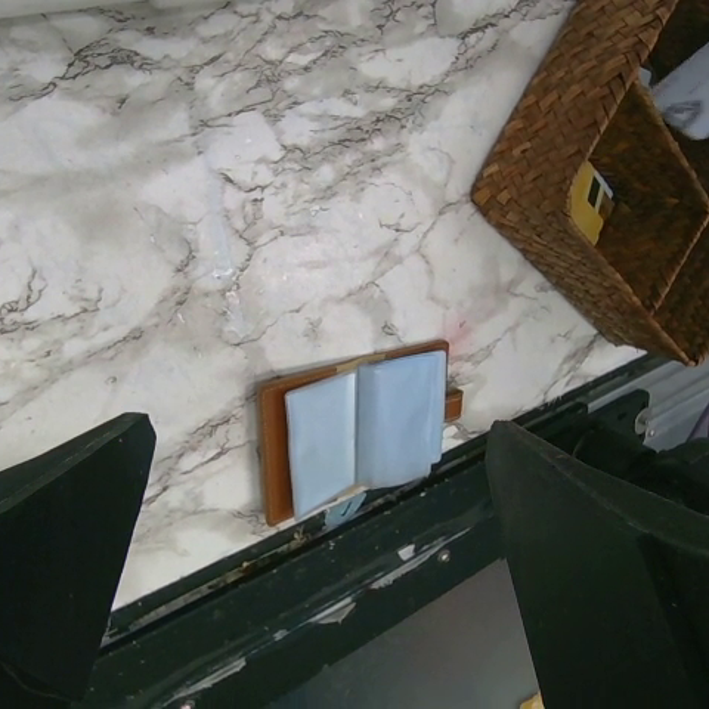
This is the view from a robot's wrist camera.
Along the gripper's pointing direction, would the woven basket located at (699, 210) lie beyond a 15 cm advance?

Yes

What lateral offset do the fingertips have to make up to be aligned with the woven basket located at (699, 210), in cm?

The left-right offset of the woven basket located at (699, 210) with respect to the end effector is 28.0 cm right.

